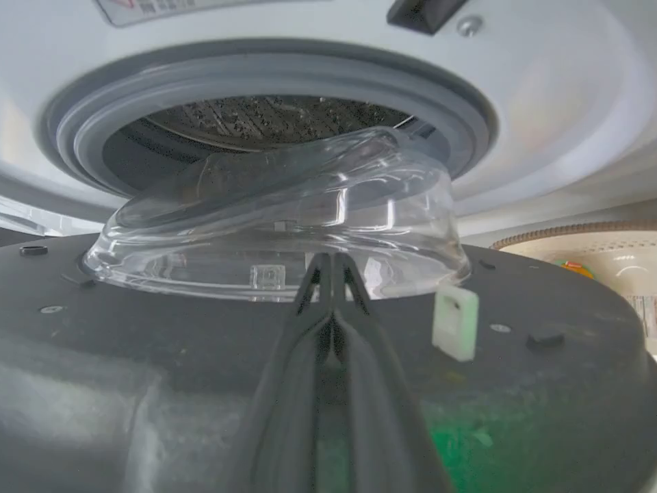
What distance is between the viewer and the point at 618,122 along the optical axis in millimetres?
192

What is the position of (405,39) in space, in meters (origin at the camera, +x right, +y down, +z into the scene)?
(0.030, -0.080, 0.129)

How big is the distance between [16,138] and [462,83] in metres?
0.26

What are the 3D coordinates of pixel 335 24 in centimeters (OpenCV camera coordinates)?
(0.3, -8.1, 12.0)

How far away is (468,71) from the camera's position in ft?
0.49

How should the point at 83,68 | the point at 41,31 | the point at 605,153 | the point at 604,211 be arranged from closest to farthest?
1. the point at 41,31
2. the point at 83,68
3. the point at 605,153
4. the point at 604,211

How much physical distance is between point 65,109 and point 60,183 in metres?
0.15

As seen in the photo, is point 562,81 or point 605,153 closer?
point 562,81

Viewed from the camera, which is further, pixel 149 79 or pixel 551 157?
pixel 551 157

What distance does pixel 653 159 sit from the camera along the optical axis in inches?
9.25

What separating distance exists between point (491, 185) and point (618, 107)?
0.15 m

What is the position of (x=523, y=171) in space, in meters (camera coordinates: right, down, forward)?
(0.167, -0.064, 0.287)

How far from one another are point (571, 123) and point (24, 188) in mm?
419

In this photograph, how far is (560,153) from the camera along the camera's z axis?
249 mm

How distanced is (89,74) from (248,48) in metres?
0.07

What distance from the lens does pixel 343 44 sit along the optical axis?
131 millimetres

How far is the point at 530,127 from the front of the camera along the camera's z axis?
205 mm

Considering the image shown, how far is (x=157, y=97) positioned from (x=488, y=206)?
1.189 feet

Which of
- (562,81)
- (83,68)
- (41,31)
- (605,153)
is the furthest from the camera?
(605,153)

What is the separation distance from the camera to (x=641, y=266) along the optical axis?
1.434 ft

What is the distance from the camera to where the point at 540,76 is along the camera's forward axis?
153 mm

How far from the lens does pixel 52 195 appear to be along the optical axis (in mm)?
302
